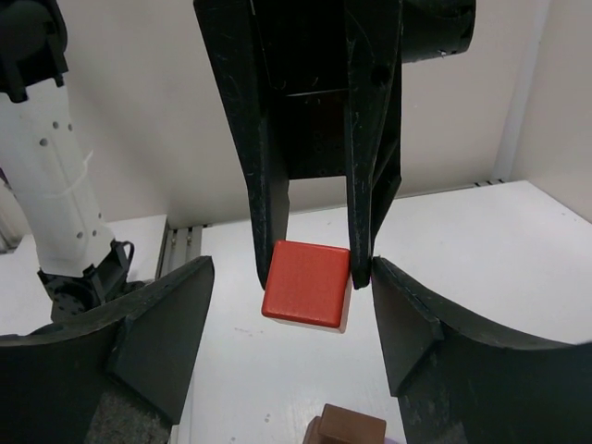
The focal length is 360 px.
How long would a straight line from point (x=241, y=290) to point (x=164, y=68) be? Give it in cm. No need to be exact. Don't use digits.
thirty-eight centimetres
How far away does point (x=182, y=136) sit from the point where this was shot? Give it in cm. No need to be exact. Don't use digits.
sixty-five centimetres
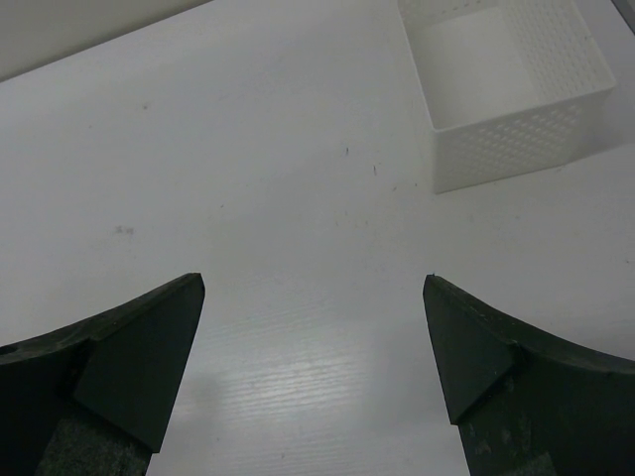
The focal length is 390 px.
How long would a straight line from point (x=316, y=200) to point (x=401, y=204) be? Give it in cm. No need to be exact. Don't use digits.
eight centimetres
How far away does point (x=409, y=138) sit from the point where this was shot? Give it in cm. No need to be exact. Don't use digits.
thirty-eight centimetres
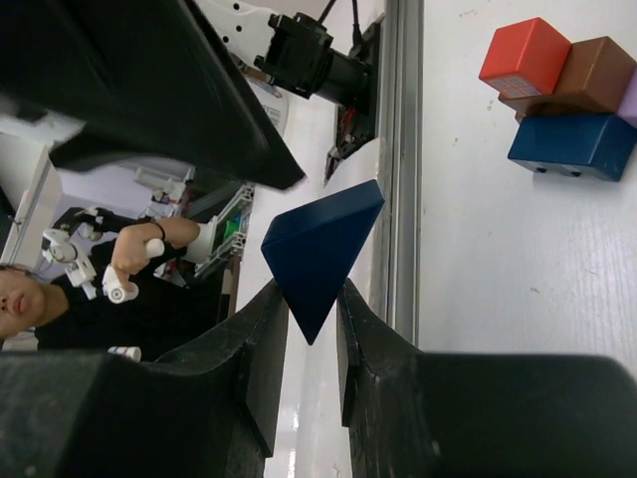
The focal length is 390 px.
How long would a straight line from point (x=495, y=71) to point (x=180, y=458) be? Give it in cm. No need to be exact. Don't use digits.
twenty-three centimetres
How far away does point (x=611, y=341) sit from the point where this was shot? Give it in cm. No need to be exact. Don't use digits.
twenty-one centimetres
